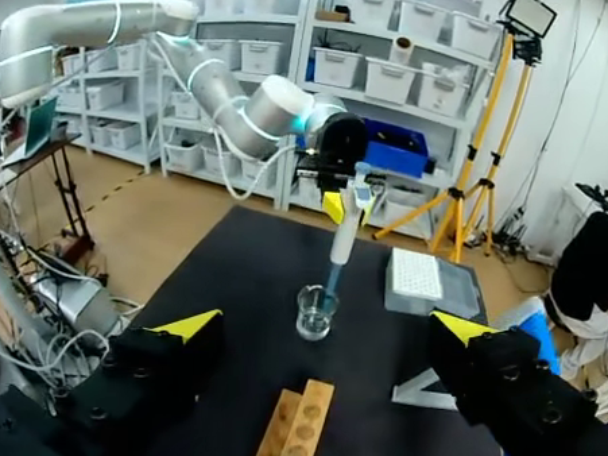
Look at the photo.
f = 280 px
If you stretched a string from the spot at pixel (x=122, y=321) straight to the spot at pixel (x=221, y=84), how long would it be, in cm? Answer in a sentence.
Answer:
As the crow flies, the spot at pixel (x=122, y=321) to the spot at pixel (x=221, y=84) is 114.7 cm.
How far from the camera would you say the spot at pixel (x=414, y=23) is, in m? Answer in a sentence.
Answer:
From the viewpoint of this photo, the spot at pixel (x=414, y=23) is 1.236 m away.
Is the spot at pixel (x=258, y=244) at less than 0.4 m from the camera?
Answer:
No.
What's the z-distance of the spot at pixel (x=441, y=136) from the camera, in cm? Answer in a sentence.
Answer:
Measured from the camera, the spot at pixel (x=441, y=136) is 198.0 cm away.
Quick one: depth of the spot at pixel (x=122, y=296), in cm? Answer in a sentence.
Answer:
The estimated depth of the spot at pixel (x=122, y=296) from the camera is 132.4 cm.
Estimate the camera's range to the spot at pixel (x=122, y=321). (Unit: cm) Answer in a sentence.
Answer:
Relative to the camera, the spot at pixel (x=122, y=321) sits at a depth of 108.1 cm.
